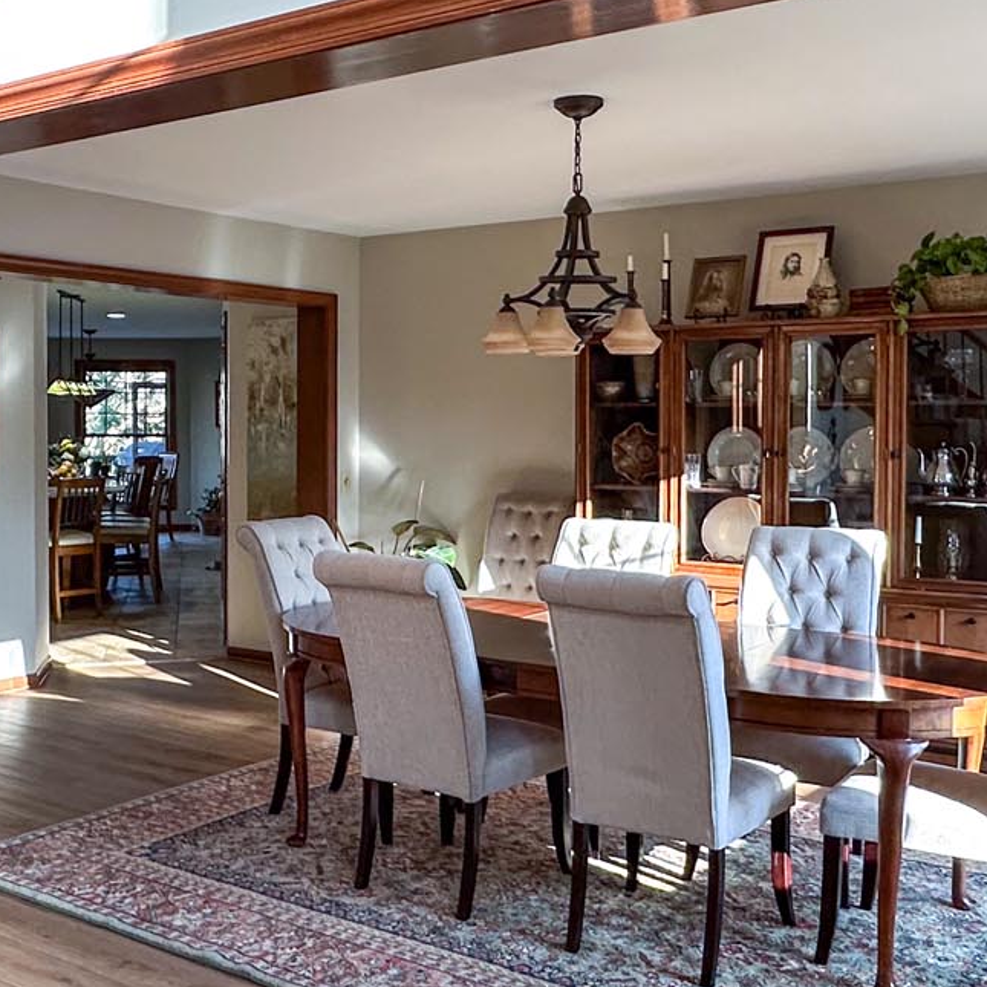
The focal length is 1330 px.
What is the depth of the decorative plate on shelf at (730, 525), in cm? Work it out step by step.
Edge pixels: (731, 496), (731, 562)
Physical size: about 28.5 cm
Apparent size = 562 - 496 = 66 px
Distance = focal length * physical size / apparent size = 1330 * 28.5 / 66 = 574.3 cm
